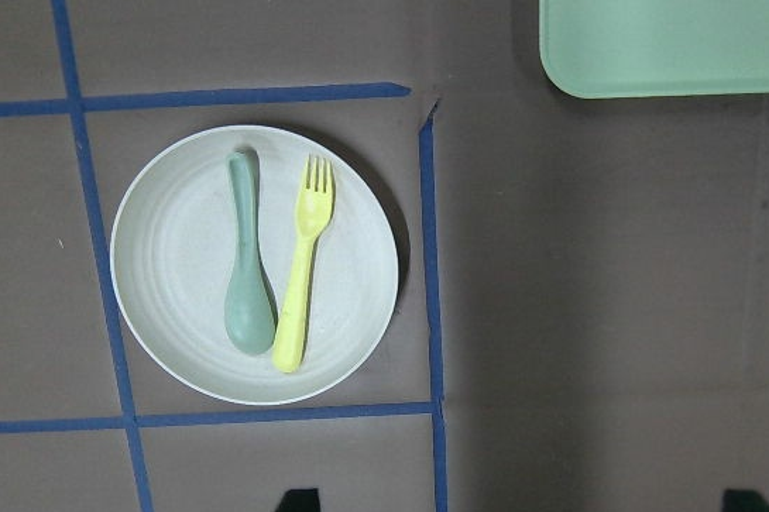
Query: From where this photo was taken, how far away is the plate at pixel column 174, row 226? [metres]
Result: approx. 0.465 metres
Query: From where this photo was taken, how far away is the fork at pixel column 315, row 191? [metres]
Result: approx. 0.455 metres
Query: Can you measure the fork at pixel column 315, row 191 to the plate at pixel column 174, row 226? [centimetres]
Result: approx. 10.6 centimetres
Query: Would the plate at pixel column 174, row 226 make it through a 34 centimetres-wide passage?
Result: yep
